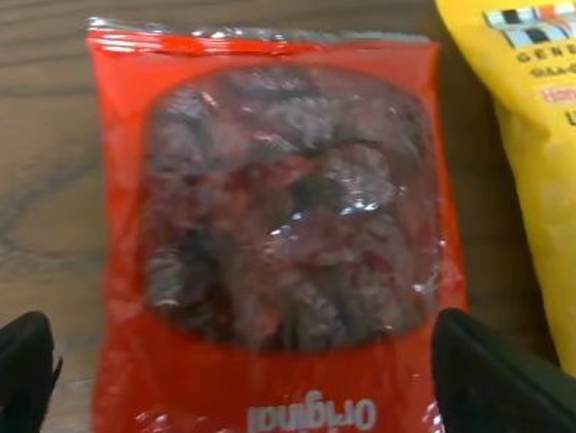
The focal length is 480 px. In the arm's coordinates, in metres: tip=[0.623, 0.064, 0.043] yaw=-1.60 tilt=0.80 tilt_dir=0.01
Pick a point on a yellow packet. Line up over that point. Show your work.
Yellow packet: pixel (572, 9)
Where the gripper would land: (240, 353)
Error right in the picture ≈ 0.107 m
Error up in the picture ≈ 0.104 m
Picture right, in the arm's axes = (cos(yaw), sin(yaw)) = (cos(-1.60), sin(-1.60)) = (-0.029, -1.000)
Picture up, in the arm's axes = (-sin(yaw), cos(yaw)) = (1.000, -0.029)
Move = error right · picture right + error up · picture up = 0.107 · (-0.029, -1.000) + 0.104 · (1.000, -0.029) = (0.101, -0.110) m
Goal = tip + move = (0.623, 0.064) + (0.101, -0.110) = (0.724, -0.046) m
Distance to move = √(0.101² + (-0.110)²) = 0.149 m
Lined up before moving (within 0.02 m)? 0.149 ≥ 0.02, so no
